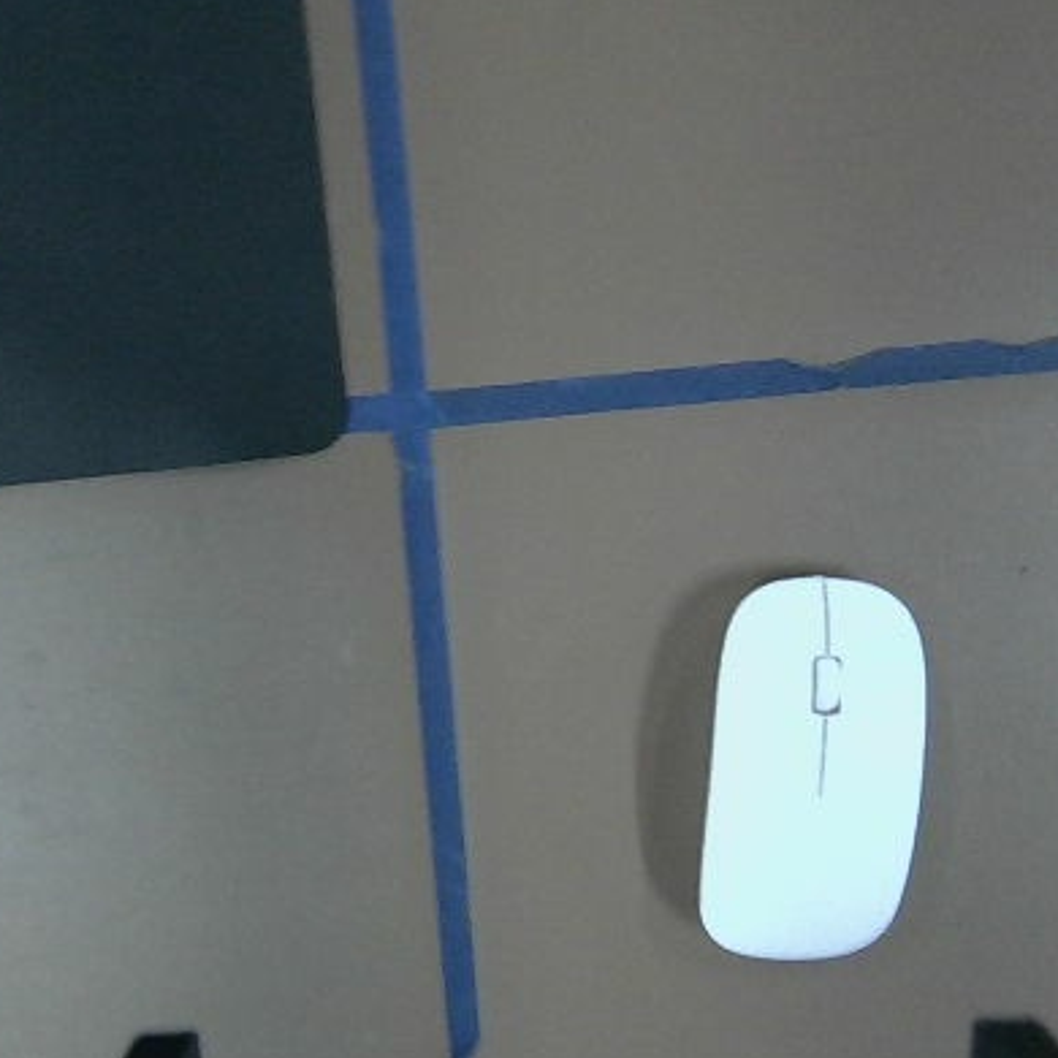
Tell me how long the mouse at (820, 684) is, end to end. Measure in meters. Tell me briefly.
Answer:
Probably 0.114 m.
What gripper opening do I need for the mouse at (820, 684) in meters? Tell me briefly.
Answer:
roughly 0.059 m
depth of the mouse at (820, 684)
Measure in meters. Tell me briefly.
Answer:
Somewhere near 0.347 m.
